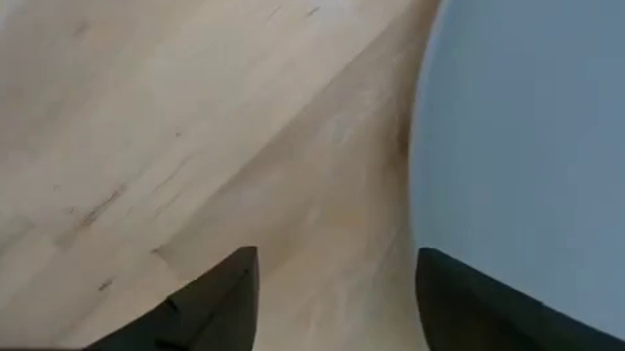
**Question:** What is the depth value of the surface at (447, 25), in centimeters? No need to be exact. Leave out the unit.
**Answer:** 13

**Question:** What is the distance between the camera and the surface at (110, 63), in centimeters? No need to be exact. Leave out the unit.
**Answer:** 13

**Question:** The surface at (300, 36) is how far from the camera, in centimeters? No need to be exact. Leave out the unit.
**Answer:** 14

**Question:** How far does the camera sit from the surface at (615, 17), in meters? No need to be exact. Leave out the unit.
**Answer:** 0.14

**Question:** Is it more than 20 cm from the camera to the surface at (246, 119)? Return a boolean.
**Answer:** false

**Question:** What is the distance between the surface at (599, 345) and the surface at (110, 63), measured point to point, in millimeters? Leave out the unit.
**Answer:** 134

